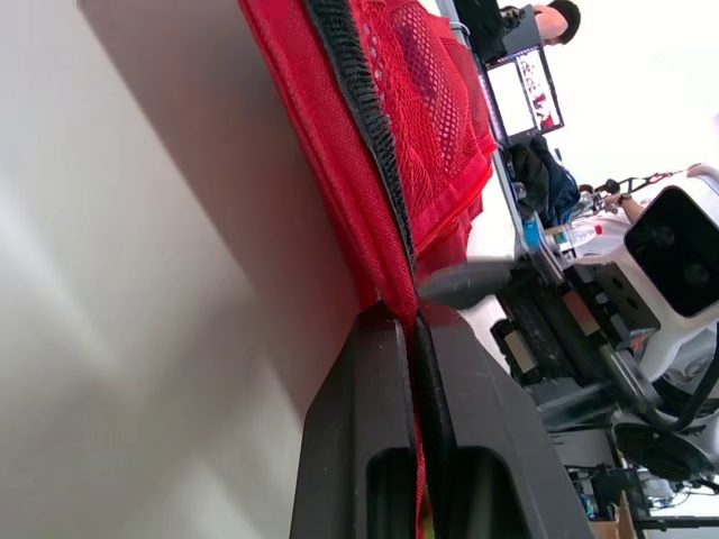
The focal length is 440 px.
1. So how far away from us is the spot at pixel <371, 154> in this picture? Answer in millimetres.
81 millimetres.
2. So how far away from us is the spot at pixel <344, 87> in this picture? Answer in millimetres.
79 millimetres.
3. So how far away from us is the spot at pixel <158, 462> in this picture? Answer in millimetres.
76 millimetres.
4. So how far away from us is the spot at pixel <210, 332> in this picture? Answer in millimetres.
90 millimetres.
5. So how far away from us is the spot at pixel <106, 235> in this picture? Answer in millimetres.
78 millimetres.
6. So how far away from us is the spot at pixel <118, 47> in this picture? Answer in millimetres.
87 millimetres.
